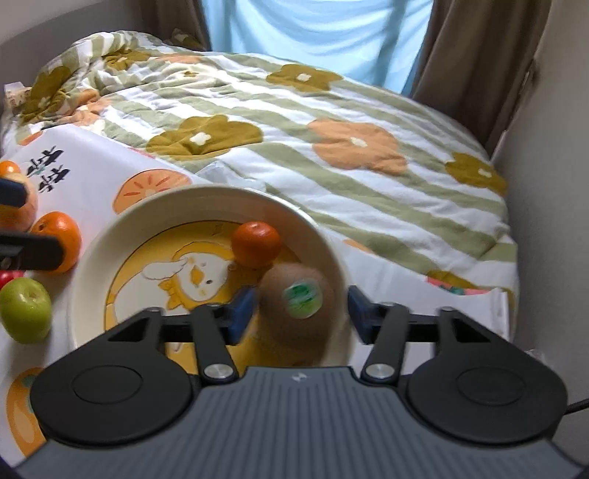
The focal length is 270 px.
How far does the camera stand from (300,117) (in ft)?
2.511

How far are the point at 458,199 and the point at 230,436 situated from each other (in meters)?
0.718

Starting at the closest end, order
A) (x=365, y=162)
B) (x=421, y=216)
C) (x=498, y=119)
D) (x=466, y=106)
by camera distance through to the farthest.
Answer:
(x=421, y=216), (x=365, y=162), (x=498, y=119), (x=466, y=106)

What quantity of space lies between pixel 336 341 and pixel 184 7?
6.159ft

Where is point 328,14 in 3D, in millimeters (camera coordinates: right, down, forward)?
(158, -1104, 1099)

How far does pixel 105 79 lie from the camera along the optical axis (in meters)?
0.805

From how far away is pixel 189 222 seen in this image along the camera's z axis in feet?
0.754

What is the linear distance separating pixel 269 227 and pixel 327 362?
0.105 m

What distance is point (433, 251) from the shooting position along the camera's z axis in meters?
0.493

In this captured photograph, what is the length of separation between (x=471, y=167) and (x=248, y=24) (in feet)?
4.549

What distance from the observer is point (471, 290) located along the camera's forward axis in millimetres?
224

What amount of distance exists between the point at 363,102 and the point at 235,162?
22.50 inches

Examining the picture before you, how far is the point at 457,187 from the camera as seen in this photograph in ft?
2.134

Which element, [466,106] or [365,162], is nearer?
[365,162]

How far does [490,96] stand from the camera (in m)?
0.928

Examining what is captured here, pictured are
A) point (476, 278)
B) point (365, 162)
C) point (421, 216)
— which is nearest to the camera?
point (476, 278)

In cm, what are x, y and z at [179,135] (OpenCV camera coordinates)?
(-32.3, -25.2, 67.1)

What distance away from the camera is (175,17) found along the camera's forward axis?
1.244 meters

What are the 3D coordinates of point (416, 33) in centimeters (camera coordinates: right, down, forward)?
(58.8, -96.4, 102.0)

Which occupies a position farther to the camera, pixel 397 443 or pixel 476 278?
pixel 476 278

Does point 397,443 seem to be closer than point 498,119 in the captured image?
Yes

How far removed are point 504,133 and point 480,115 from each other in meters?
0.147

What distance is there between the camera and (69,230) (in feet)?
0.576
